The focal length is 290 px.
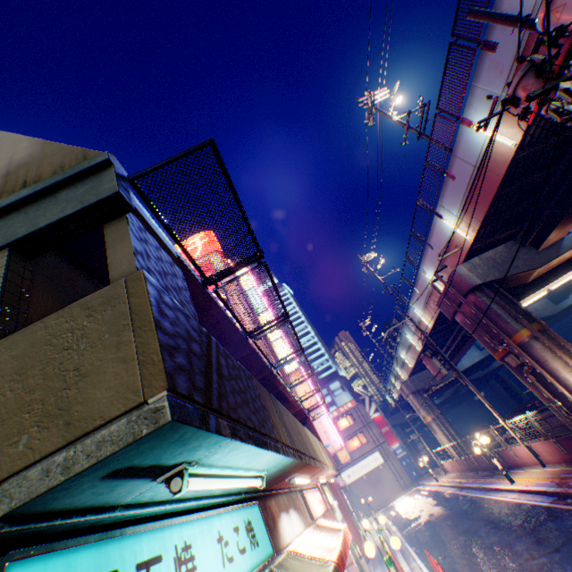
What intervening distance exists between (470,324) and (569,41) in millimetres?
15063

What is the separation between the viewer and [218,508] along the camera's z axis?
356 centimetres

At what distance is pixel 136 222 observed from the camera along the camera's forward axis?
127 inches

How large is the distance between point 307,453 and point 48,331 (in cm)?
557

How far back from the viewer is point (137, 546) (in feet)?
7.16

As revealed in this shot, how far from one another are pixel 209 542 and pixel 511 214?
17224 millimetres

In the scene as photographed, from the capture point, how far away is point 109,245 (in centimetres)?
279

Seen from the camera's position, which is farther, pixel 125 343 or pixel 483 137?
pixel 483 137

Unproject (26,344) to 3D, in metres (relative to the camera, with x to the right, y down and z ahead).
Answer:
(-1.88, 0.42, 2.07)

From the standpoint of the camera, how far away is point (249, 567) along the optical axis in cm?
359

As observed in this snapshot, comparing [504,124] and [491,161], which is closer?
[504,124]

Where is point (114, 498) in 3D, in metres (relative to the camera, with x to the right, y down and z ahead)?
(-1.22, 1.51, 2.04)

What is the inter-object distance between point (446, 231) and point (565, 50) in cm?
1217

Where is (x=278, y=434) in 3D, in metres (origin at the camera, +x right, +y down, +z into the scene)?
(-0.11, 2.13, 4.09)

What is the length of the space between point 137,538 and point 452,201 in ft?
53.9

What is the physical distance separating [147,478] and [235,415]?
79 centimetres

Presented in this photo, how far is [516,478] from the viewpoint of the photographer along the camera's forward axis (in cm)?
1476

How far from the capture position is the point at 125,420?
1.60m

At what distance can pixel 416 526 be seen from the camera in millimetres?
18328

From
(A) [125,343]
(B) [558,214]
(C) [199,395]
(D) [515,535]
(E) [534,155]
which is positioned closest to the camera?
(A) [125,343]

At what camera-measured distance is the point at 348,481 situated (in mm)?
39031

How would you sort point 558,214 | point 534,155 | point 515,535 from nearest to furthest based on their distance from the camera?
point 515,535
point 534,155
point 558,214

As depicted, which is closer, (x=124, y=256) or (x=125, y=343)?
(x=125, y=343)
